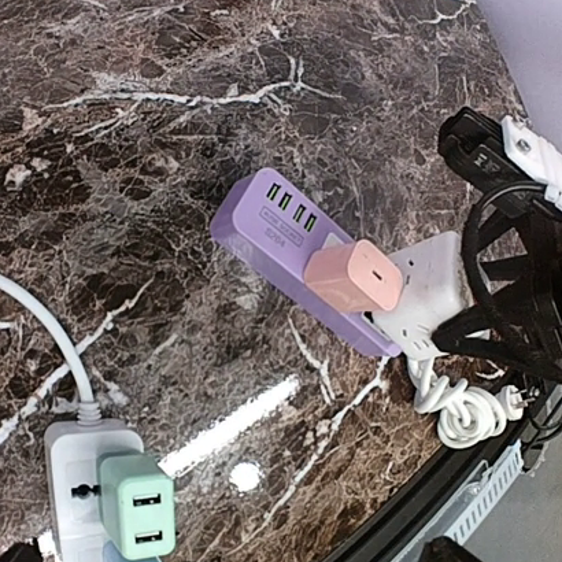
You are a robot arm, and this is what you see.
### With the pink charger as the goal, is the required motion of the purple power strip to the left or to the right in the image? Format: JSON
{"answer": "right"}

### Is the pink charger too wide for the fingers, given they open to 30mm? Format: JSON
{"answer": true}

